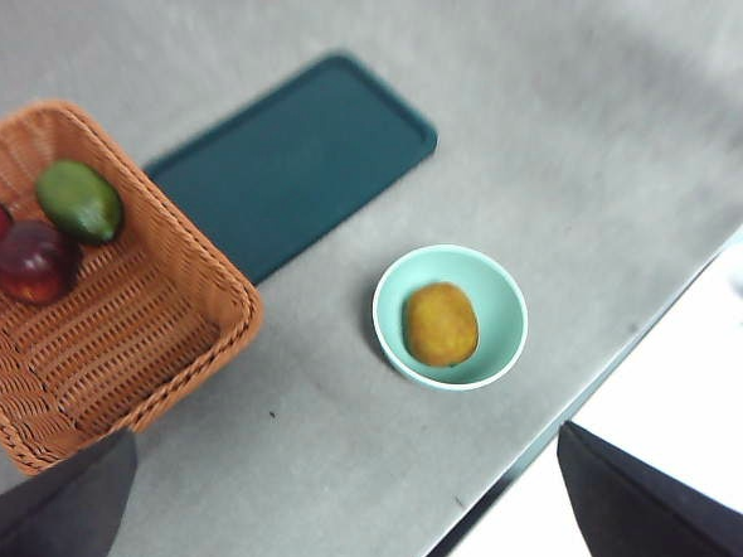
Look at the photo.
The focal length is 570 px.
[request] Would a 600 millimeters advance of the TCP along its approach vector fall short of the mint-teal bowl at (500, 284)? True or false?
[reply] False
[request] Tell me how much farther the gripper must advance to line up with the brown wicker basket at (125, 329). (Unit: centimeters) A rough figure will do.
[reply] 33
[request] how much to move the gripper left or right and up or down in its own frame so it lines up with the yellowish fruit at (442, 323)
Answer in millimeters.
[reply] right: 71 and down: 99
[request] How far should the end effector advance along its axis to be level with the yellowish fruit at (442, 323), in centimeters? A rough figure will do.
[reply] 31
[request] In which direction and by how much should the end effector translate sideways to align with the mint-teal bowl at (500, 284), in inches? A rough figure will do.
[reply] right: 5
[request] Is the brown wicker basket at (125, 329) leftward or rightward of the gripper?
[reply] left
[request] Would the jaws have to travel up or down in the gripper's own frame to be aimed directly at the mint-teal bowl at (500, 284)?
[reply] down
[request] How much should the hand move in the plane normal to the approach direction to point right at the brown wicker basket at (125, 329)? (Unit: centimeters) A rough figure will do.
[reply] left: 18 and down: 11
